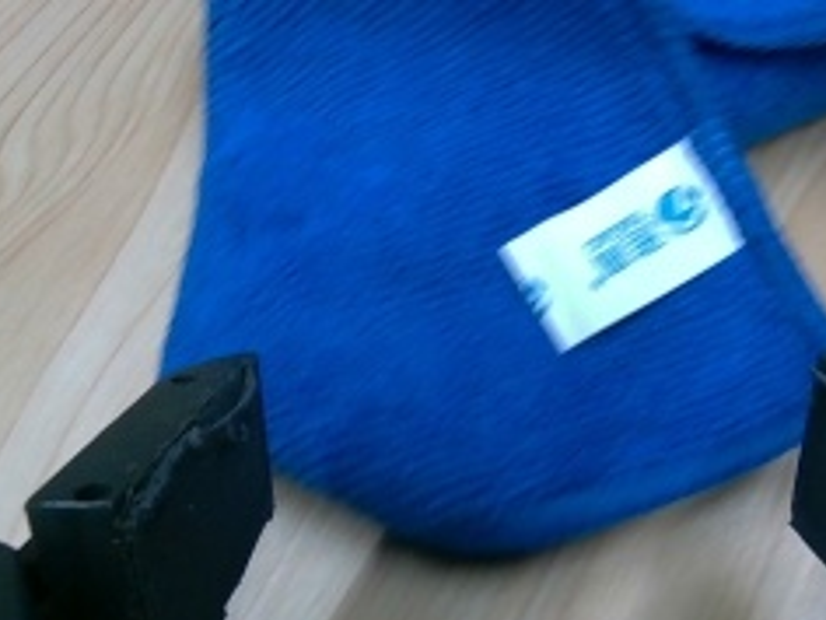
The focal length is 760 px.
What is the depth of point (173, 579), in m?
0.072
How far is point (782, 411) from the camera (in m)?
0.119
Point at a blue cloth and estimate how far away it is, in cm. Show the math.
Location: (425, 120)
Endpoints: (187, 276), (799, 276)
Span in the image = 799 - 187 = 612 px
Real span ≈ 10.7 cm
Depth = focal length · real span / span in the image = 760 · 10.7 / 612 = 13.3 cm
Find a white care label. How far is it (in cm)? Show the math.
Location: (610, 253)
Endpoints: (531, 301), (715, 193)
Span in the image = √((715 - 531)² + (301 - 193)²) = 213 px
Real span ≈ 3.6 cm
Depth = focal length · real span / span in the image = 760 · 3.6 / 213 = 12.8 cm
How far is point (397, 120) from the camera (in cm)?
14.1
